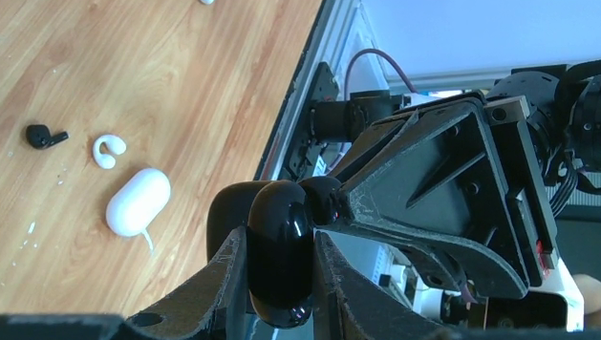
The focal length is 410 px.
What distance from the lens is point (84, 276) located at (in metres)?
0.32

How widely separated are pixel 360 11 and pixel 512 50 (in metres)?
0.30

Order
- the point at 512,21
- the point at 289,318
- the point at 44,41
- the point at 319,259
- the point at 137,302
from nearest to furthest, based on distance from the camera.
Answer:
the point at 319,259, the point at 289,318, the point at 44,41, the point at 137,302, the point at 512,21

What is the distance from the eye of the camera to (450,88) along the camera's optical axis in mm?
889

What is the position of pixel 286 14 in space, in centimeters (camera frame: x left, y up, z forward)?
(2.1, 21.4, 57.9)

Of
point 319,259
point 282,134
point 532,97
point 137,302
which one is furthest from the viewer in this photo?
point 282,134

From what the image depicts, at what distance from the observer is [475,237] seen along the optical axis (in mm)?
195

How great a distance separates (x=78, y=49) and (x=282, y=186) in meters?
0.26

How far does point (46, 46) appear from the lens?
11.61 inches

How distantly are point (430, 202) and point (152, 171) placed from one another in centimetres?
25.8

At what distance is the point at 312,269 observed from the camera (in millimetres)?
134

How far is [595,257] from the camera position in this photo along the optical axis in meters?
3.46

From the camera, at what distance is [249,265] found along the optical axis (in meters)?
0.14

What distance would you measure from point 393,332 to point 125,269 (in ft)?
1.12

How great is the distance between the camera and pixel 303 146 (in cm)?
61.2

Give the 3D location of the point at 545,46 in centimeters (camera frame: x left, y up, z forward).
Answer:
(-45.3, 22.9, 78.9)

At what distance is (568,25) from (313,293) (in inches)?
32.38

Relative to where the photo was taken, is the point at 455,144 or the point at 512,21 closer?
the point at 455,144

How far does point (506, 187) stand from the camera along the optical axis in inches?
7.65

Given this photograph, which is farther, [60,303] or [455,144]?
[60,303]

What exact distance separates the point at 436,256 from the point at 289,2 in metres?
0.48

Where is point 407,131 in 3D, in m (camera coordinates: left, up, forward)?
(-0.046, 0.016, 0.181)

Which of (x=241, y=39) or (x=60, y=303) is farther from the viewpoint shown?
(x=241, y=39)
